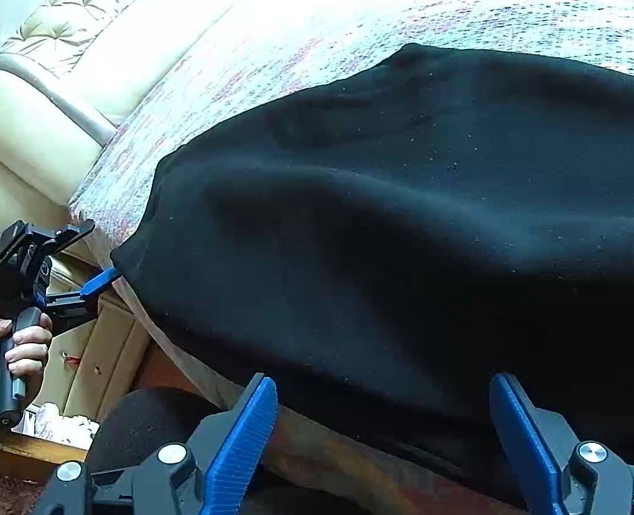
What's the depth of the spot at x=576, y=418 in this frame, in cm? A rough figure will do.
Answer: 9 centimeters.
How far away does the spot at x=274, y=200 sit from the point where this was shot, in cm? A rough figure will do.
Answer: 20 centimeters.
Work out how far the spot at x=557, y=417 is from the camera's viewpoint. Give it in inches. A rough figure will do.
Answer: 3 inches.
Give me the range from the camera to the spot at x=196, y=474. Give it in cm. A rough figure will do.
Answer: 7 centimeters.
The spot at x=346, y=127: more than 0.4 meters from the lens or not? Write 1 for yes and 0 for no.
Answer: 0
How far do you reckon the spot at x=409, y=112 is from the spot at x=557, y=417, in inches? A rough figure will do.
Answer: 7 inches.
